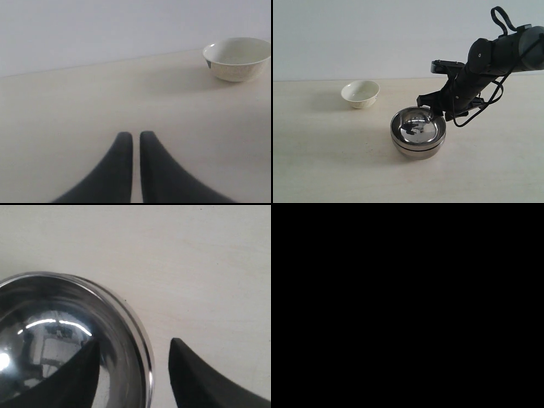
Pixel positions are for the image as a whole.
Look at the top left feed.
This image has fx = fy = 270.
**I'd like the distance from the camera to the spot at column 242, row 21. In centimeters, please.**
64.8cm.

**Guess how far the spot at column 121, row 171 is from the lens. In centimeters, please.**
8.2cm.

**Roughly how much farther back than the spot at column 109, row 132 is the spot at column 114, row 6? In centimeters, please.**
17.7cm.

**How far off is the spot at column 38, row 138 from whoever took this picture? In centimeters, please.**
47.3cm.

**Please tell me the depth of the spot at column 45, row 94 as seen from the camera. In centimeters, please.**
61.5cm.

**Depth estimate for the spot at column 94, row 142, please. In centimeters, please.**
43.8cm.

